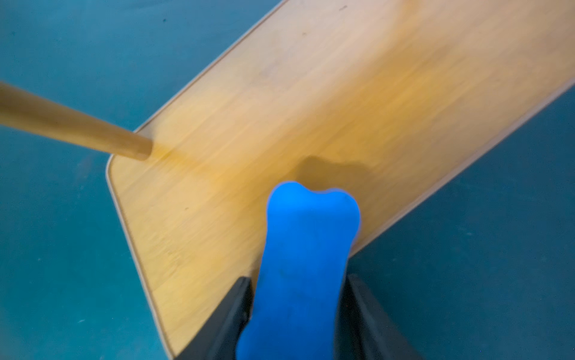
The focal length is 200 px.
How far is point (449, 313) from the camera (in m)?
0.088
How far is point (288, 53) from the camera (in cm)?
13.0
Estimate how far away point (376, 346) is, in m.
0.061
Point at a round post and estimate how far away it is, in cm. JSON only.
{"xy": [78, 128], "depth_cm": 9.7}
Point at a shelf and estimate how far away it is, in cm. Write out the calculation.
Pixel: (311, 109)
Endpoints: (255, 26), (401, 216)
Size in pixels = √((401 - 255)² + (216 - 26)²) = 240 px
Physical size ≈ 14.5 cm
Distance from the camera = focal length · physical size / size in pixels = 200 · 14.5 / 240 = 12.1 cm
